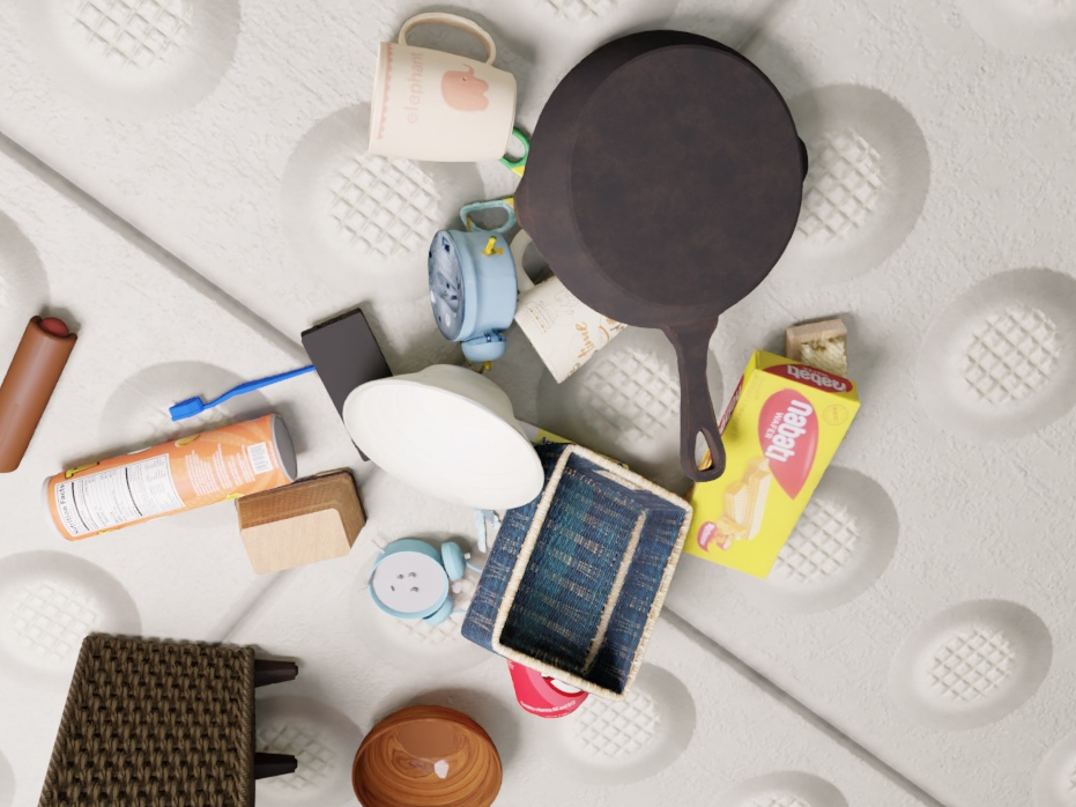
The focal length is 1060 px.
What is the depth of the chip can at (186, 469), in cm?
92.6
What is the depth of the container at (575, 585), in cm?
92.2
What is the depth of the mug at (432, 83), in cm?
79.6
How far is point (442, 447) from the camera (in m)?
0.85
